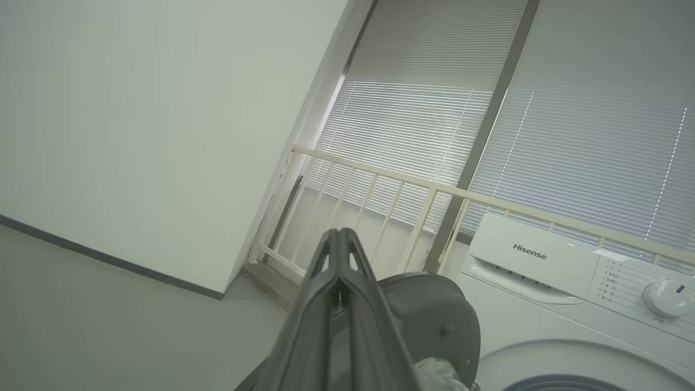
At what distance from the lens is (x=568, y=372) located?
0.37 metres

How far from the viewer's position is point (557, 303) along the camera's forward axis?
403 mm

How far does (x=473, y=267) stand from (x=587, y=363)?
0.657ft

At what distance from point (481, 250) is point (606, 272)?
0.18 m

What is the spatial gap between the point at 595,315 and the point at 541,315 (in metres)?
0.07

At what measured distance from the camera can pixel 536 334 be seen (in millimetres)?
398

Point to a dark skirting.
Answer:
(109, 257)

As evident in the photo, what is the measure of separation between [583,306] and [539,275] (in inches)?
2.72

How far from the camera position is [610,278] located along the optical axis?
0.38m

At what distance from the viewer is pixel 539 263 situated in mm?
432

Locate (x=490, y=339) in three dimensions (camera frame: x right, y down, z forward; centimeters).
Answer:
(23.7, 25.0, 42.5)

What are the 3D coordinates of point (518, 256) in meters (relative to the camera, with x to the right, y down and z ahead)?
(0.297, 0.119, 0.451)

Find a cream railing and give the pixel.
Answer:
(429, 190)

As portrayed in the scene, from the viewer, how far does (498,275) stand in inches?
17.92

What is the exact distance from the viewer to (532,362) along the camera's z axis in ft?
1.29

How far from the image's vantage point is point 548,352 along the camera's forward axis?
38.5 centimetres
